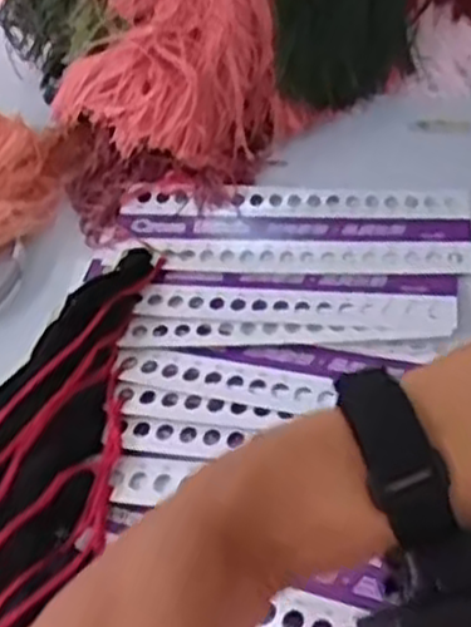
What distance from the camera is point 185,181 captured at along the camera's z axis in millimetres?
661

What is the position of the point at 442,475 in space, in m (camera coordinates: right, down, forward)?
(0.073, 0.057, 0.328)

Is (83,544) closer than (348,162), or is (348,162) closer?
(83,544)

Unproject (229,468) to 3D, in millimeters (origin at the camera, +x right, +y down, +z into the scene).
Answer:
(-2, 53, 320)

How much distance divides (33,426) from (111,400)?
0.151ft

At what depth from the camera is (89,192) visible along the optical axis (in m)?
0.660

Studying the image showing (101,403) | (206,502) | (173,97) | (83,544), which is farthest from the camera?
(173,97)

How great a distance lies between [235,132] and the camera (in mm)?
679

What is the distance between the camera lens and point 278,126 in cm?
69.2

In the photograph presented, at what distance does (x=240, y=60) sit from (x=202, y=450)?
0.999ft

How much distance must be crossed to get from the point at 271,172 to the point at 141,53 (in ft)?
0.426

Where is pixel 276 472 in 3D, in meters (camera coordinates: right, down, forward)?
(0.014, 0.054, 0.319)

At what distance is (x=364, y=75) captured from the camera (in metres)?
0.725

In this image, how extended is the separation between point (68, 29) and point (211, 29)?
4.79 inches

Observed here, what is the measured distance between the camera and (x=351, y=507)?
1.063 feet

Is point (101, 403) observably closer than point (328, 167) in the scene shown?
Yes

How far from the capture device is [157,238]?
2.071 feet

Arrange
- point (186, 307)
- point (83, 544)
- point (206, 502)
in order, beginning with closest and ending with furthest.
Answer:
point (206, 502), point (83, 544), point (186, 307)

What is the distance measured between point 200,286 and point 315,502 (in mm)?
289

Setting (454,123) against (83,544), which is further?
(454,123)

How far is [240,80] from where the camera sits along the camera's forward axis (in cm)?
65.9

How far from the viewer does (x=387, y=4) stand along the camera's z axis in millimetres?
715

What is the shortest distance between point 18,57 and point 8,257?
0.251 m
